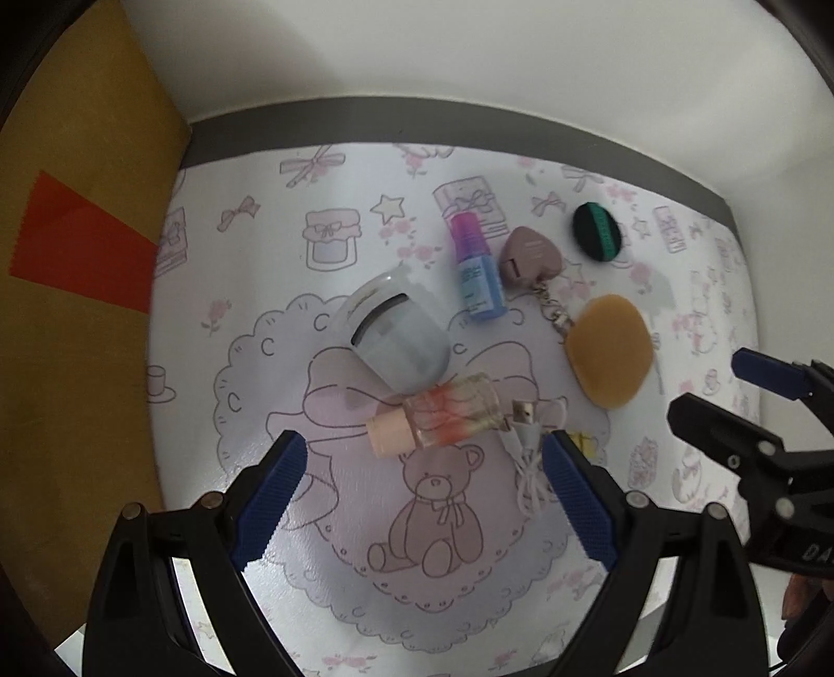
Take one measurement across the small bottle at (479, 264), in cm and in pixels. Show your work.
Real size: about 2.0 cm
Edge pixels: (458, 269), (495, 261)
Size in the image = sqrt((495 - 458)^2 + (269 - 261)^2) = 38 px
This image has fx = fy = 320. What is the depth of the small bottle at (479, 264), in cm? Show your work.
Depth = focal length * real size / size in the image = 320 * 2.0 / 38 = 16.8 cm
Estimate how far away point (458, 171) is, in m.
0.184
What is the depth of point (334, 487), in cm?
14.9
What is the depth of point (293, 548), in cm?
14.1
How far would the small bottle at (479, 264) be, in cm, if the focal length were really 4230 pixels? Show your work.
Depth = focal length * real size / size in the image = 4230 * 2.0 / 38 = 222.6 cm
